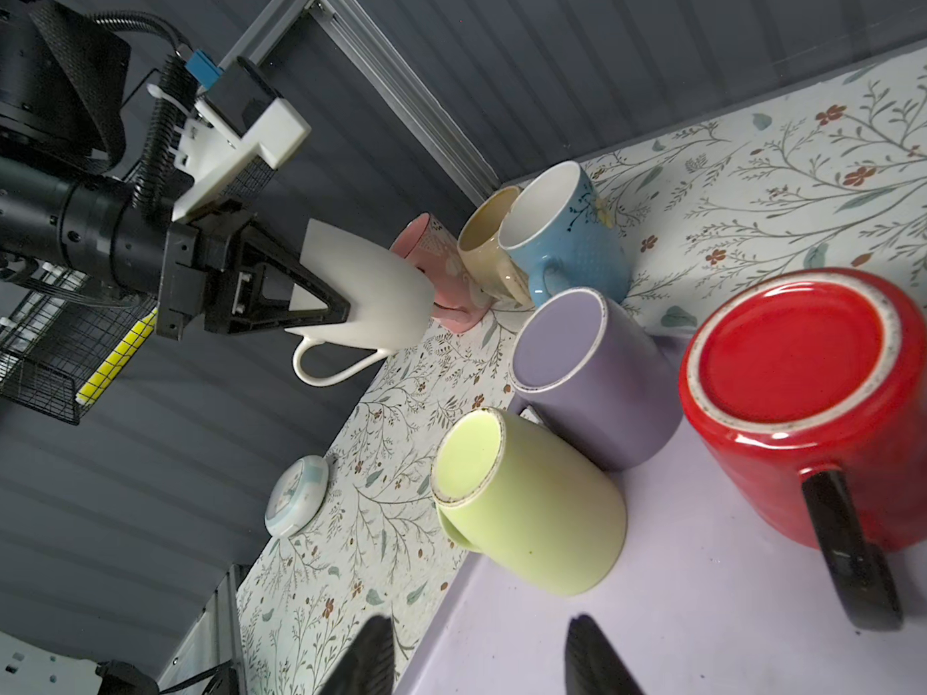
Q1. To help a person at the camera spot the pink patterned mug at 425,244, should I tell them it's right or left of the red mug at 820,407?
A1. Left.

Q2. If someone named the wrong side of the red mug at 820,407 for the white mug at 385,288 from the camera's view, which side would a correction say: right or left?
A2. Left.

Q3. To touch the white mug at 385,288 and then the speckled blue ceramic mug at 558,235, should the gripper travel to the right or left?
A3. Right.

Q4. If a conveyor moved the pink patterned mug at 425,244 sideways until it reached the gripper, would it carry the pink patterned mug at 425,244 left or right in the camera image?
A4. Right.

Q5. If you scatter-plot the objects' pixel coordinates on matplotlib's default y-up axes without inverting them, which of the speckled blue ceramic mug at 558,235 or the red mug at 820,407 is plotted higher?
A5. The red mug.

